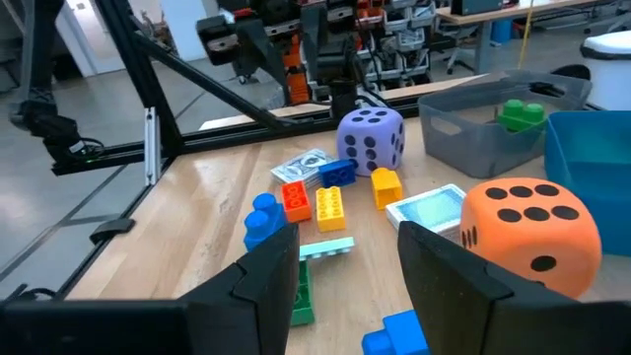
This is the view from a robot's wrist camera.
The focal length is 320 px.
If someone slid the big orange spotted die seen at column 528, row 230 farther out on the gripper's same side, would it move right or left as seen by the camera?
right
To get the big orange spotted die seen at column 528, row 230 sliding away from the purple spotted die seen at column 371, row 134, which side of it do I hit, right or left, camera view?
left
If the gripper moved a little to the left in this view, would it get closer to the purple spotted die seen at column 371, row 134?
no
